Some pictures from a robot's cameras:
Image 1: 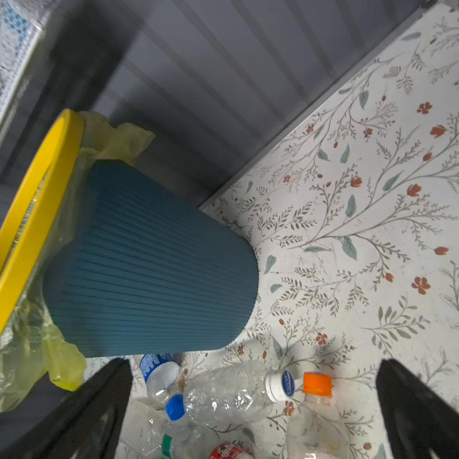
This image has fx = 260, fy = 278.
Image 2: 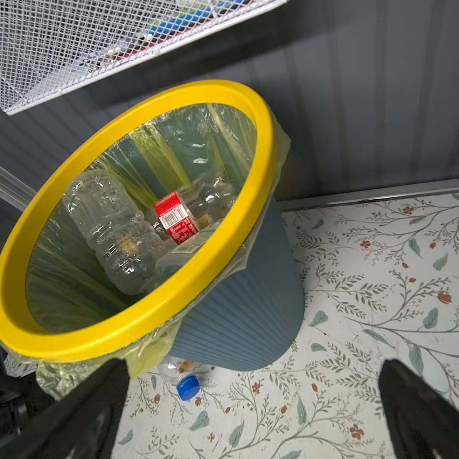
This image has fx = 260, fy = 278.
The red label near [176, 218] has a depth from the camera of 314 millimeters.
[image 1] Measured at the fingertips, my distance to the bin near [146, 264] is 208 millimeters.
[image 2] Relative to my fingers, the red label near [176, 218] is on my left.
